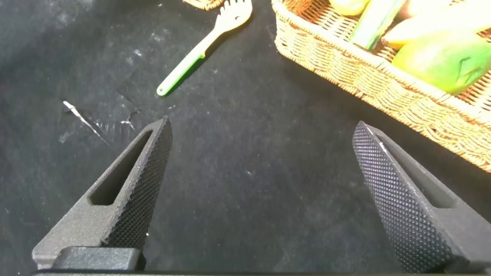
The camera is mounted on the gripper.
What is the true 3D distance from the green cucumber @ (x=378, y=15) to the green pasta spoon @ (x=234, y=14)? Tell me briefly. Looks like 0.181 metres.
